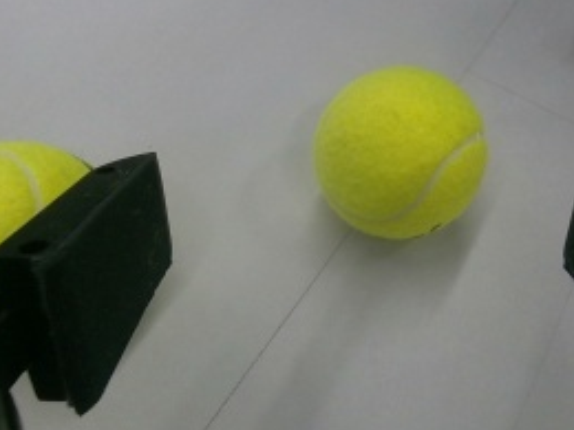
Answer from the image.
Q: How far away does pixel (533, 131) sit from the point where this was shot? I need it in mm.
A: It's roughly 231 mm from the lens.
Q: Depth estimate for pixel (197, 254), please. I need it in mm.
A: 198 mm.
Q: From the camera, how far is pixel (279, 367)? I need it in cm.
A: Roughly 17.4 cm from the viewpoint.
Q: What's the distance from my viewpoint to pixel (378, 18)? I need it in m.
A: Somewhere near 0.278 m.
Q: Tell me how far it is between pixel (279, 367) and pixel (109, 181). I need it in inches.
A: The distance is about 4.3 in.
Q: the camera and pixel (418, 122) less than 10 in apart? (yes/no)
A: yes
